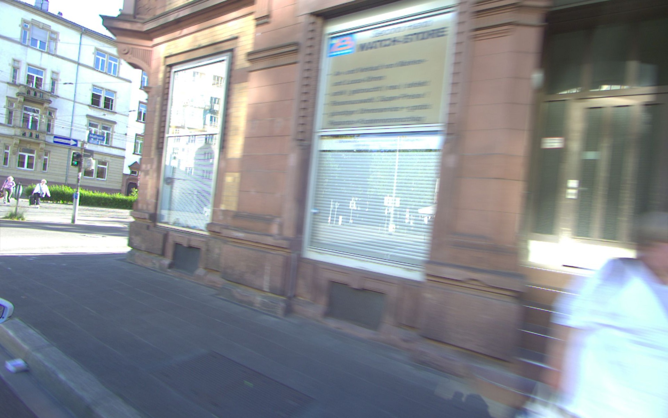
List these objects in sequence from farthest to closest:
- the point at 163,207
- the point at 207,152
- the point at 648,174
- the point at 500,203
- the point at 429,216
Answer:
the point at 163,207
the point at 207,152
the point at 648,174
the point at 429,216
the point at 500,203

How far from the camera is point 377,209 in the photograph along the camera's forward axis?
4231 millimetres

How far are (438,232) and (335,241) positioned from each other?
1.51m

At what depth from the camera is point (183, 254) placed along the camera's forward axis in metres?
6.37

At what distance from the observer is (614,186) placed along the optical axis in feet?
14.5

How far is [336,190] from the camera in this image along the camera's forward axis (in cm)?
457

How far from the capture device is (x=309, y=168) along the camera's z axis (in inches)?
183

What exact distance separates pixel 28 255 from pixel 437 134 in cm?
858

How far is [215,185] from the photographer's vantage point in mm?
5907

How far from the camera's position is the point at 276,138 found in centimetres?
475

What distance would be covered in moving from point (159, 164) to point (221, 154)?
6.29 ft

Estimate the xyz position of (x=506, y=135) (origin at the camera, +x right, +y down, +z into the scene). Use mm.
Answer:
(1622, -758, 3256)

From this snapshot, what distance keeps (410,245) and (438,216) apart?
605 millimetres

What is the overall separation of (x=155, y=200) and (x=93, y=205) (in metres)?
28.0

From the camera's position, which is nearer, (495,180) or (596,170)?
(495,180)

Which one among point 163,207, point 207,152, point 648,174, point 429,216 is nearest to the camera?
point 429,216

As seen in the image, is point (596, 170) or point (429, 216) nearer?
point (429, 216)

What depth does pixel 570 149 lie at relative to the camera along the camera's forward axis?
15.3 ft

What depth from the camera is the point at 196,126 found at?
6.41 m

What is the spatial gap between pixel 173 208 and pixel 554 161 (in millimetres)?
6774

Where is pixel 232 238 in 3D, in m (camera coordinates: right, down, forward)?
(-1.49, 0.27, 4.97)

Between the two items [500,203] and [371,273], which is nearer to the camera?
[500,203]

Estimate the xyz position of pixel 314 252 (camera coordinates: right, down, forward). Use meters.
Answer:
(-0.28, 0.44, 4.64)
